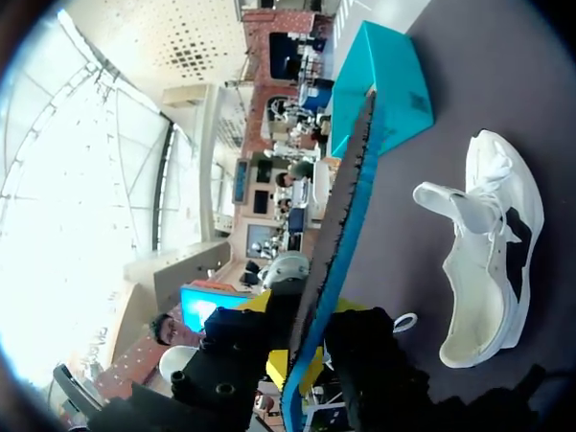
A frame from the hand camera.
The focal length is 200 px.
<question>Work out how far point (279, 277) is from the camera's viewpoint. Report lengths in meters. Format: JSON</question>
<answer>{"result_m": 0.283}</answer>
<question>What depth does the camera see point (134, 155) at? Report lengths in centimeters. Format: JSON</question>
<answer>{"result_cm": 544.3}</answer>
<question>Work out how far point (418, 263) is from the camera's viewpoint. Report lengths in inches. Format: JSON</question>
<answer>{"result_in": 13.8}</answer>
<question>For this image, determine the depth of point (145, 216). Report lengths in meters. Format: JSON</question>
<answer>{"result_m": 6.222}</answer>
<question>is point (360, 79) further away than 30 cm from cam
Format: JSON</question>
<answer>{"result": true}</answer>
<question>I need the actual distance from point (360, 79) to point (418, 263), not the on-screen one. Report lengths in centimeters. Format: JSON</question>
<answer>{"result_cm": 61.1}</answer>
